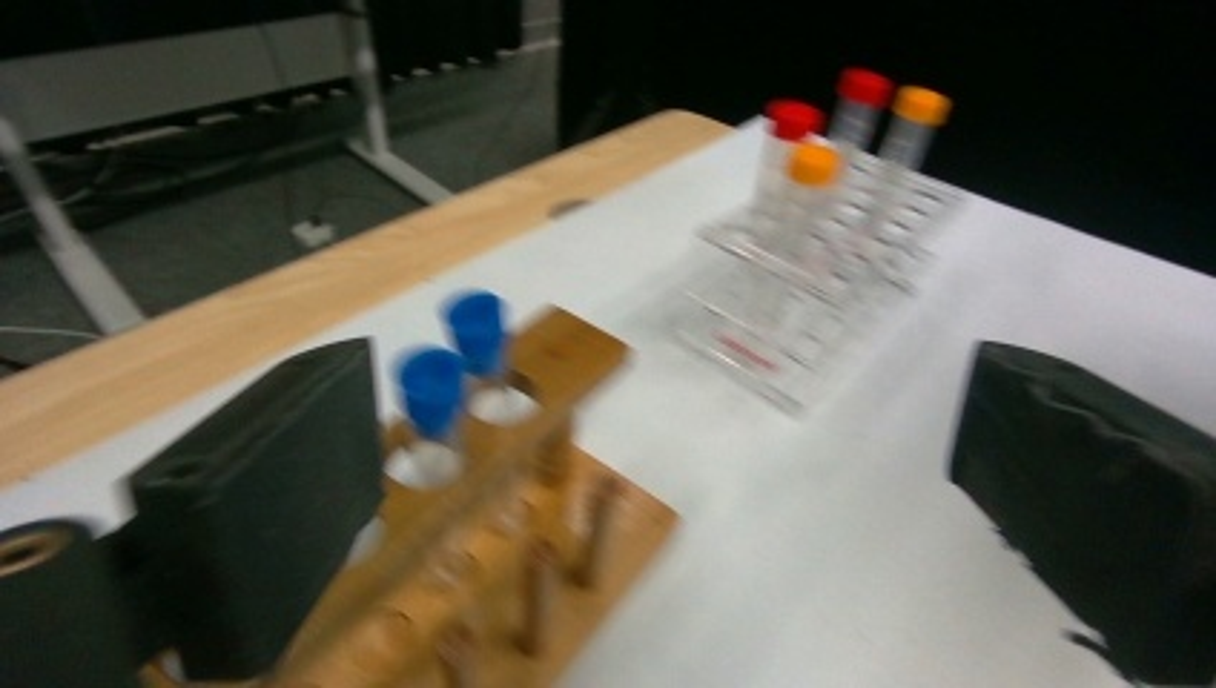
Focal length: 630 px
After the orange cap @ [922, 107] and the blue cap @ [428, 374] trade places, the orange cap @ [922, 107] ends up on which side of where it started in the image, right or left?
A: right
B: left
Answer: B
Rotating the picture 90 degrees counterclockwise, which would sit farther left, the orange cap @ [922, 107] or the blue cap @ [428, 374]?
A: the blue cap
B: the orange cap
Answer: B
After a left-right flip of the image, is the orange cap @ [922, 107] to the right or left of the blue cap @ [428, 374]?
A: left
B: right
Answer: A
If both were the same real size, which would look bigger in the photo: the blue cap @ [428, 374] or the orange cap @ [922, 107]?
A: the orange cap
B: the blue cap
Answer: B
